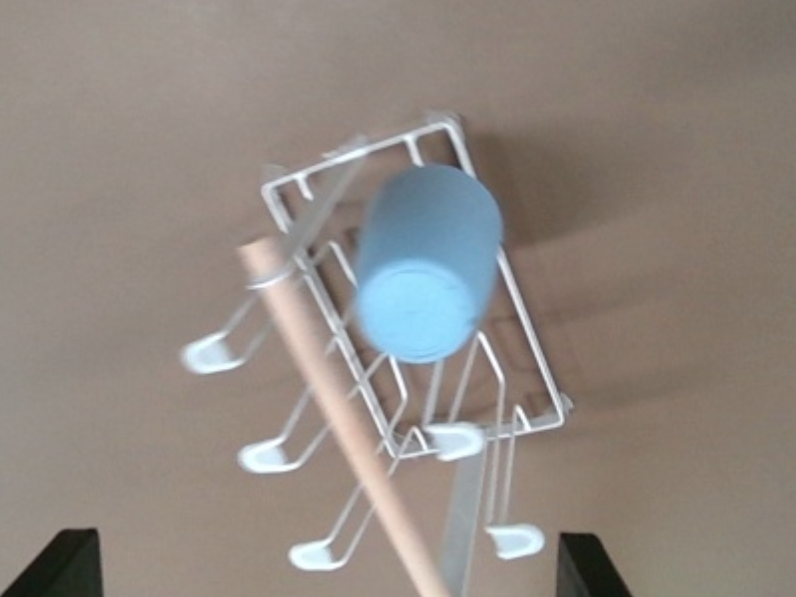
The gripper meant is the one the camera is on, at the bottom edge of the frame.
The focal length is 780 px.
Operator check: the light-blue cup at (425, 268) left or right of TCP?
Right.
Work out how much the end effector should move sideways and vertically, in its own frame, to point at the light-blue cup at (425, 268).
0.031 metres to the right, 0.055 metres up.
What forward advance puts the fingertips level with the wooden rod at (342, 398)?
Around 0.196 metres.
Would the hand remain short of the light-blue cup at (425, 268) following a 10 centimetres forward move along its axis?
Yes.
